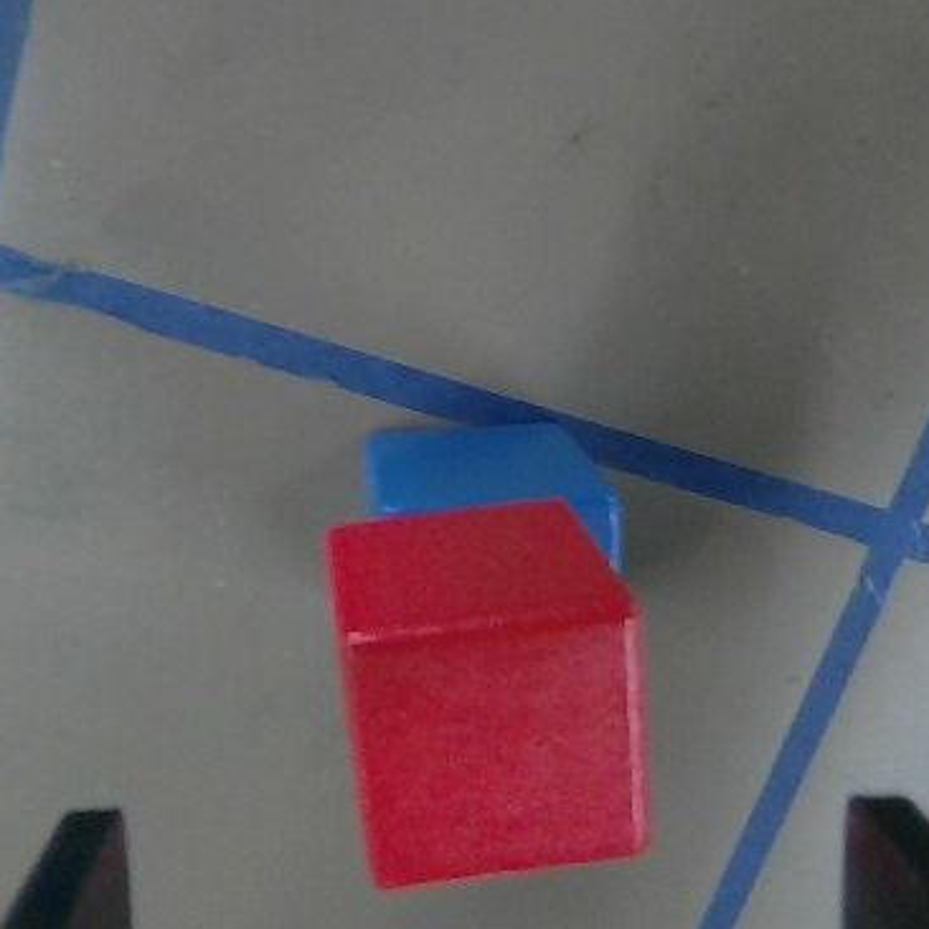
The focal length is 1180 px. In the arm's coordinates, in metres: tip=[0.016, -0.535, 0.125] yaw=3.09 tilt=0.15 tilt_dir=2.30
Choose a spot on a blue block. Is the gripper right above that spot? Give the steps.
Blue block: pixel (422, 468)
Spot straight below the gripper: (445, 723)
Offset right in the picture: about 0.006 m
Offset up in the picture: about 0.022 m
Picture right, in the arm's axes = (cos(yaw), sin(yaw)) = (cos(3.09), sin(3.09)) = (-0.999, 0.052)
Picture up, in the arm's axes = (-sin(yaw), cos(yaw)) = (-0.052, -0.999)
Move = offset right * picture right + offset up * picture up = 0.006 * (-0.999, 0.052) + 0.022 * (-0.052, -0.999) = (-0.007, -0.022) m
Goal = tip + move = (0.016, -0.535) + (-0.007, -0.022) = (0.009, -0.557) m
Distance to move = sqrt((-0.007)^2 + (-0.022)^2) = 0.023 m
Lined up (within 0.02 m)? 0.023 >= 0.02, so no
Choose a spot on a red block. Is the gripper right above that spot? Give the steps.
Red block: pixel (491, 625)
Spot straight below the gripper: (445, 723)
Offset right in the picture: about 0.008 m
Offset up in the picture: about 0.014 m
Picture right, in the arm's axes = (cos(yaw), sin(yaw)) = (cos(3.09), sin(3.09)) = (-0.999, 0.052)
Picture up, in the arm's axes = (-sin(yaw), cos(yaw)) = (-0.052, -0.999)
Move = offset right * picture right + offset up * picture up = 0.008 * (-0.999, 0.052) + 0.014 * (-0.052, -0.999) = (-0.009, -0.014) m
Goal = tip + move = (0.016, -0.535) + (-0.009, -0.014) = (0.007, -0.549) m
Distance to move = sqrt((-0.009)^2 + (-0.014)^2) = 0.017 m
Lined up (within 0.02 m)? 0.017 < 0.02, so yes
